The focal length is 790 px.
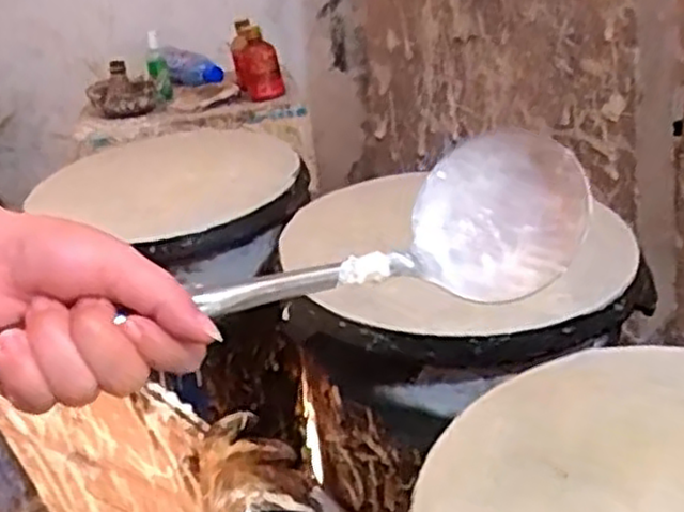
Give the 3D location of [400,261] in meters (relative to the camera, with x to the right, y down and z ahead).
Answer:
(0.030, 0.002, 0.409)

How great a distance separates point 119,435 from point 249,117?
2.370 ft

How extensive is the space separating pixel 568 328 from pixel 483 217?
1.131ft

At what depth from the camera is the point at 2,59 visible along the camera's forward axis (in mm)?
2004

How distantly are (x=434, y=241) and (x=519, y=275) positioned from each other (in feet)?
0.172

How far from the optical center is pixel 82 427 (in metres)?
0.990

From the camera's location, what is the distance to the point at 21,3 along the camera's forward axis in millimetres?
1947

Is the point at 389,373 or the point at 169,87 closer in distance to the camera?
the point at 389,373

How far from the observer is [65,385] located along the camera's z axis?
0.320 m

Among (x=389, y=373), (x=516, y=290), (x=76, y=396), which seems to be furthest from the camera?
(x=389, y=373)

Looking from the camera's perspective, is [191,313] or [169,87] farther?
[169,87]

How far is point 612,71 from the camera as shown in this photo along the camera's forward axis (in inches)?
50.03

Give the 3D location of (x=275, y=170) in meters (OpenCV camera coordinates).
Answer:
(-0.098, -0.126, 1.142)

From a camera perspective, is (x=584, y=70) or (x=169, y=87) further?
(x=169, y=87)

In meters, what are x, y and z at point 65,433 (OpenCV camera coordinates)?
(-0.353, 0.224, 1.026)

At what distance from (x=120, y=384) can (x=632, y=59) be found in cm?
109.2

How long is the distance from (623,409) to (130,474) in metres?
0.619

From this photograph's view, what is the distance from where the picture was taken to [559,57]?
1.347 m

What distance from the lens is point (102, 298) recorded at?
33.4cm

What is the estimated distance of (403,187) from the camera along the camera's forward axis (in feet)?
3.391

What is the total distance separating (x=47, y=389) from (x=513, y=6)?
123.4 cm

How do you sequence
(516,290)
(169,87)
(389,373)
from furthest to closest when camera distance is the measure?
(169,87), (389,373), (516,290)

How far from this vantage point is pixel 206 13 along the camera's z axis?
1967 mm
